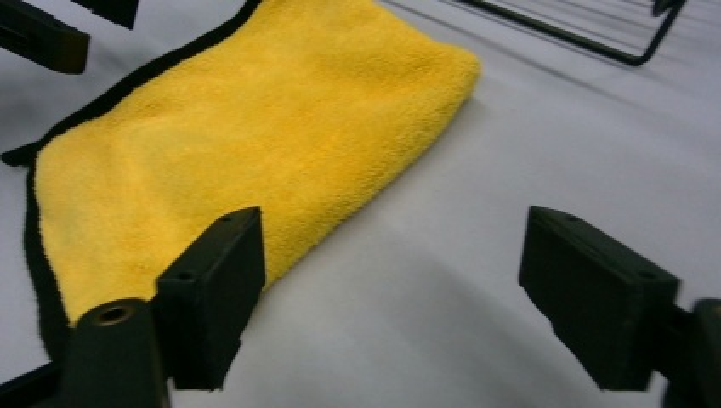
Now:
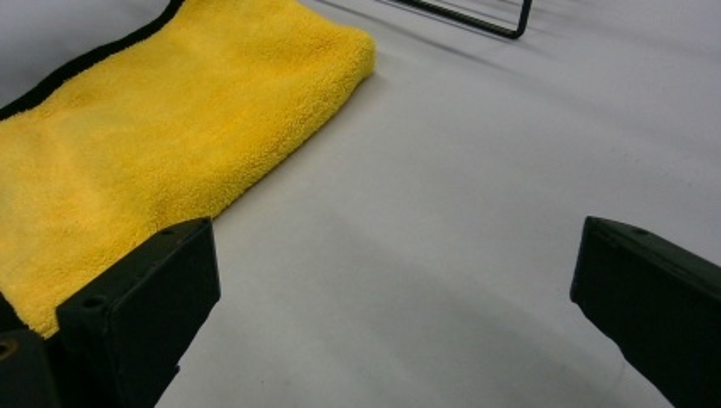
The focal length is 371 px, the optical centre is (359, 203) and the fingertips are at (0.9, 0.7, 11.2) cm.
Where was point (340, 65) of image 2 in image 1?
[445, 90]
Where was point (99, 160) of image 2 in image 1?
[176, 185]
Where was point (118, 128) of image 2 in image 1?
[193, 147]
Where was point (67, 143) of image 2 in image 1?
[137, 160]
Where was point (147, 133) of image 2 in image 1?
[225, 155]
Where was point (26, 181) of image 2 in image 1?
[97, 201]
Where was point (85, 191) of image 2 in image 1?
[159, 217]
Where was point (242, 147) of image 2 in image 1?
[335, 181]
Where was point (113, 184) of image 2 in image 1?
[192, 215]
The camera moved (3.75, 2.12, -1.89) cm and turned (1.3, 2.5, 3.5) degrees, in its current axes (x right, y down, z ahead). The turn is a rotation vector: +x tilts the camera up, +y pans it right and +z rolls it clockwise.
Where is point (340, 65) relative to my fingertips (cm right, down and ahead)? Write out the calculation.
Match in image 1: (445, 90)
Lens distortion: small
Without the rotation = (445, 90) rotated by (-1.3, -2.5, -3.5) degrees = (421, 96)
Shift in x = 421 - 340 = 81 px
Pixels from centre = 421 - 359 = 62 px
Depth = (focal length * move right - pixels from centre * move ahead) / shift = (371 * 3.75 - 62 * (-1.89)) / 81 = (1391.25 - (-117.18)) / 81 = 1508.43 / 81 = 18.6 cm
Right of the camera = (x - centre x) * depth / focal length = (340 - 359) * 18.6 / 371 = -1.0 cm
Down from the camera = (y - centre y) * depth / focal length = (65 - 203) * 18.6 / 371 = -6.9 cm
Offset = (right, down, depth) - fingertips = (-1.0, -6.9, 18.6) - (0.9, 0.7, 11.2) = (-1.9, -7.6, 7.4) cm
Between the fingers? no
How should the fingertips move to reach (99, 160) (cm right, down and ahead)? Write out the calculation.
Match in image 1: (176, 185)
Lens distortion: small
Without the rotation = (176, 185) rotated by (-1.3, -2.5, -3.5) degrees = (155, 205)
Shift in x = 155 - 99 = 56 px
Pixels from centre = 155 - 359 = -204 px
Depth = (focal length * move right - pixels from centre * move ahead) / shift = (371 * 3.75 - (-204) * (-1.89)) / 56 = (1391.25 - 385.56) / 56 = 1005.69 / 56 = 18.0 cm
Right of the camera ≈ -12.8 cm
Down from the camera ≈ -2.1 cm
Offset = (right, down, depth) - fingertips = (-12.8, -2.1, 18.0) - (0.9, 0.7, 11.2) = (-13.7, -2.8, 6.8) cm
Between the fingers? no
